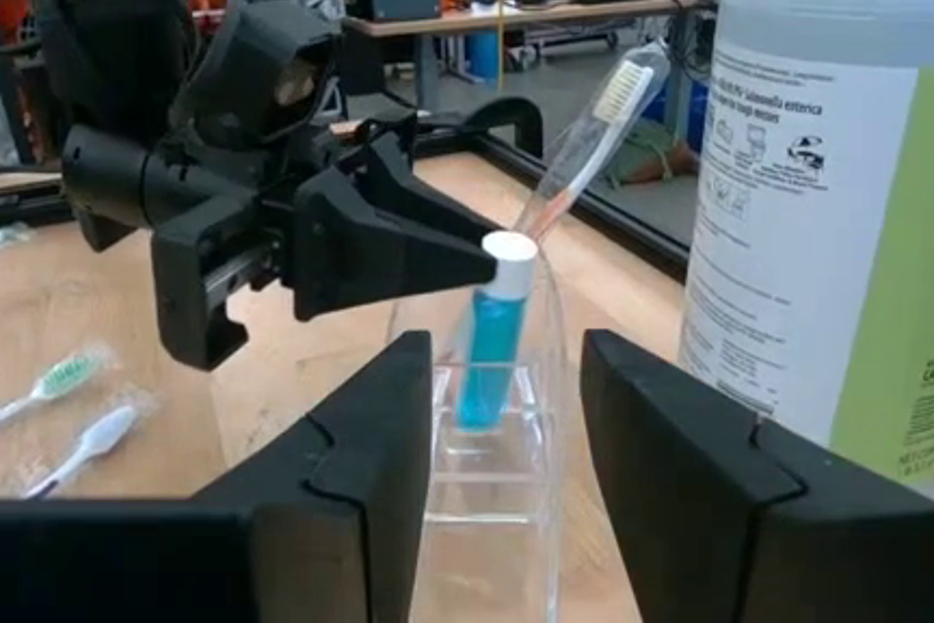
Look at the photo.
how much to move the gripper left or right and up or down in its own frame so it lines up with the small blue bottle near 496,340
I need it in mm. Right by 13 millimeters and down by 85 millimeters
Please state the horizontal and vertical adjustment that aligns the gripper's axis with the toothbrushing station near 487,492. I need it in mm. Right by 10 millimeters and down by 151 millimeters
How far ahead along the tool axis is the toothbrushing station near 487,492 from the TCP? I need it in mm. Approximately 146 millimeters
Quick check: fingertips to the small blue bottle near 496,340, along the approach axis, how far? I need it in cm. Approximately 16.0 centimeters
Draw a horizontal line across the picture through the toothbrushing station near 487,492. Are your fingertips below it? No
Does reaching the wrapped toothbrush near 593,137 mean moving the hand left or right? Right
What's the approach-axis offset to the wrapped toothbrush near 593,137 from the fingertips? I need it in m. Approximately 0.229 meters
